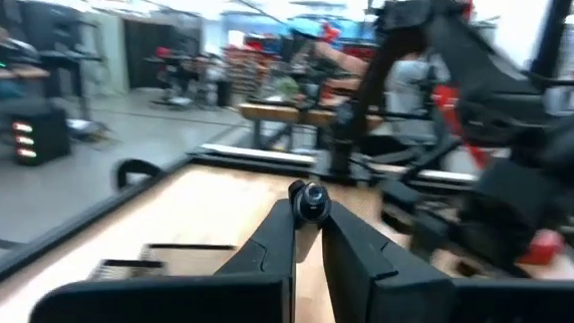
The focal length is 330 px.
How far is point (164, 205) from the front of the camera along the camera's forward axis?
595mm

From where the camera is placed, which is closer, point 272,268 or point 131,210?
point 272,268

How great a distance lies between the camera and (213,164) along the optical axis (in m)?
0.817

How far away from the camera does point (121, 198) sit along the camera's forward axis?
58.0 centimetres

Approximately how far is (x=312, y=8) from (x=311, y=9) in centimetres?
2.1

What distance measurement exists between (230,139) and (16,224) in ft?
8.030

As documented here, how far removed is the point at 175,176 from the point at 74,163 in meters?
3.198

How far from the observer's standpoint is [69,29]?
4.181 m

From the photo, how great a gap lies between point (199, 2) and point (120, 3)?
49.02 inches

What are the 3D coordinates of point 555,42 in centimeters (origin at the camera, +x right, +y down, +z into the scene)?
(48.1, -21.3, 57.5)

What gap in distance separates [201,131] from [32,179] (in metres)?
2.048

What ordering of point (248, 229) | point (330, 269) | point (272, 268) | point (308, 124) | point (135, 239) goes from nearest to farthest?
point (272, 268) < point (330, 269) < point (135, 239) < point (248, 229) < point (308, 124)

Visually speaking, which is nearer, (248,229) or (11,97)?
(248,229)

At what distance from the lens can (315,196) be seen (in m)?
0.095

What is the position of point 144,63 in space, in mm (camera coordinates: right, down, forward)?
(-2442, -1670, 5512)

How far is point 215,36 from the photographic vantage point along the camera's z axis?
5215mm

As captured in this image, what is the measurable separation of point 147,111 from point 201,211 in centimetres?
528.7

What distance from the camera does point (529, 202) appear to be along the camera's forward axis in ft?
0.820

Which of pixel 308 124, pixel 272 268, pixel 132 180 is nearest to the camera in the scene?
pixel 272 268

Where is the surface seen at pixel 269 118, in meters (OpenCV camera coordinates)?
(-0.098, -0.236, 1.806)

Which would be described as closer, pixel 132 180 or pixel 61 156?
pixel 132 180

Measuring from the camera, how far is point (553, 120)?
28.1 cm

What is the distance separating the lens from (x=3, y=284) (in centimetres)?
37.4
